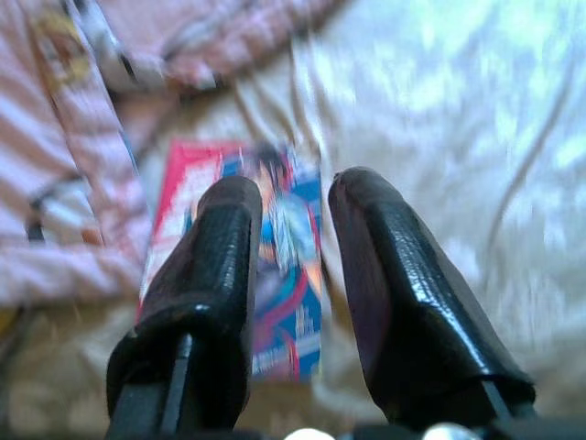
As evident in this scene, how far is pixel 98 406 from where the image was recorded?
0.300 meters

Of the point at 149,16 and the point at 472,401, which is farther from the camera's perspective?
the point at 149,16

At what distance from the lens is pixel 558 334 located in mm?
313

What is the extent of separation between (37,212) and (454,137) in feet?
1.299

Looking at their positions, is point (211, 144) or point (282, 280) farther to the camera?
point (211, 144)

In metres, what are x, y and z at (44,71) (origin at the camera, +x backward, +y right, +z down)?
(-0.323, -0.216, -0.128)

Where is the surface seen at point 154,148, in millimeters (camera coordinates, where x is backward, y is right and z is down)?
(-364, -134, -68)

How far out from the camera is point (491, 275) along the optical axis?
33.0 centimetres

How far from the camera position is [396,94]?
409mm

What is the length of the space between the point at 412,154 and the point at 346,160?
2.77 inches

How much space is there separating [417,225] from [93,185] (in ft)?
1.021

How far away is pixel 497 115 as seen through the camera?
0.402 metres

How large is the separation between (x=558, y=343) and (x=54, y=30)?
51.6 centimetres

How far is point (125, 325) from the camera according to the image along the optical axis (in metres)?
0.299

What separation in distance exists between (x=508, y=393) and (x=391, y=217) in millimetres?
37

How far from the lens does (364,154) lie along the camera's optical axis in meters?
0.374

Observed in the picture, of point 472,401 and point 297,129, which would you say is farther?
point 297,129

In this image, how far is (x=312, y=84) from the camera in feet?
1.340

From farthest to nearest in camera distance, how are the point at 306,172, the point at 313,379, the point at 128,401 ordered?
the point at 306,172, the point at 313,379, the point at 128,401

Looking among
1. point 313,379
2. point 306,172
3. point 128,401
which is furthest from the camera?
point 306,172

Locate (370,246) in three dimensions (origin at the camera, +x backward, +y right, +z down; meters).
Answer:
(-0.068, 0.015, 0.005)

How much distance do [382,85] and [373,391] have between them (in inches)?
15.48

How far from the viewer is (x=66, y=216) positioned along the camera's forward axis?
296 millimetres
